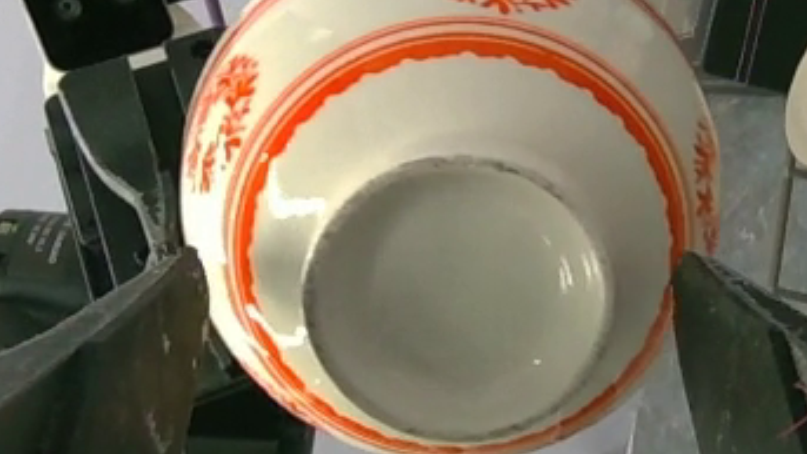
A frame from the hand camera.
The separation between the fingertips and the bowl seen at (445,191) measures 0.016 metres.
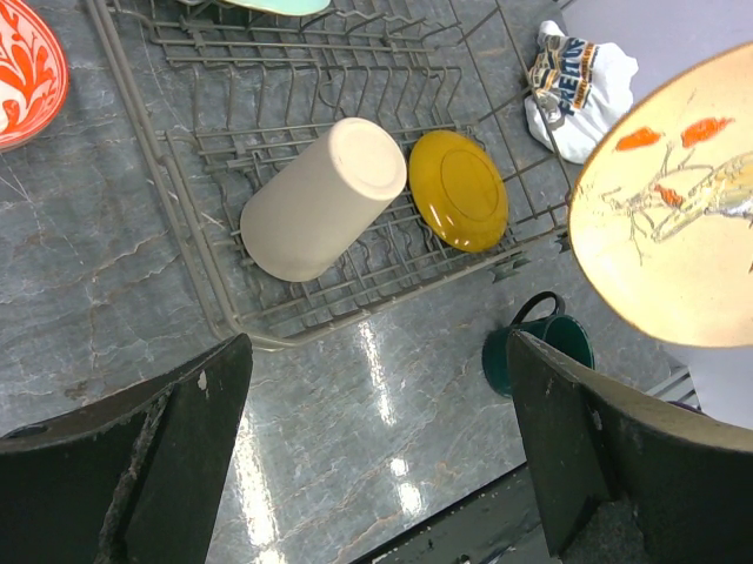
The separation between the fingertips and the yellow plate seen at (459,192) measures 0.390 metres.
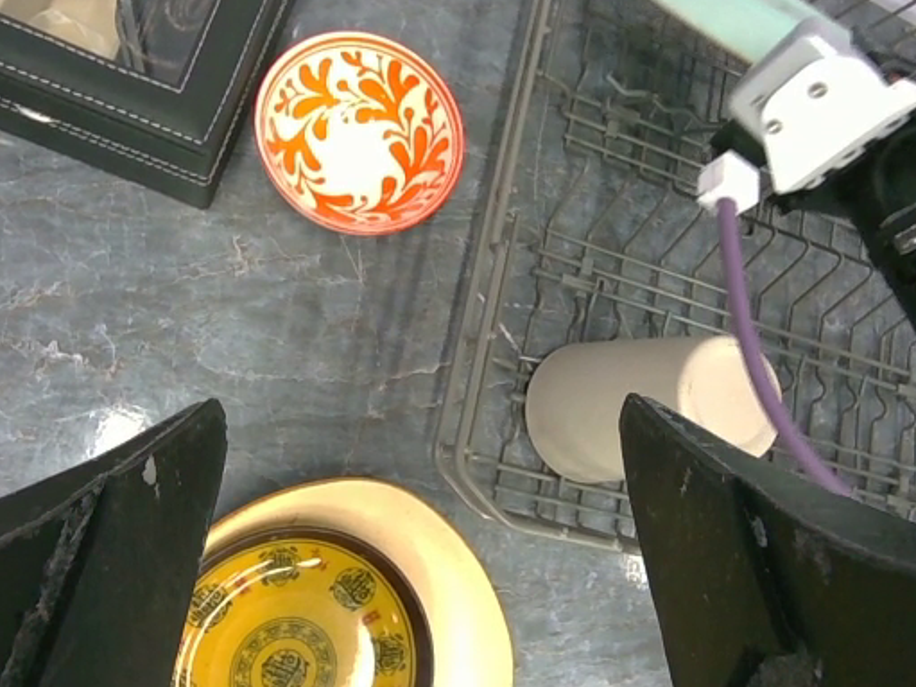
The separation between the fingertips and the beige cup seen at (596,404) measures 0.239 metres.
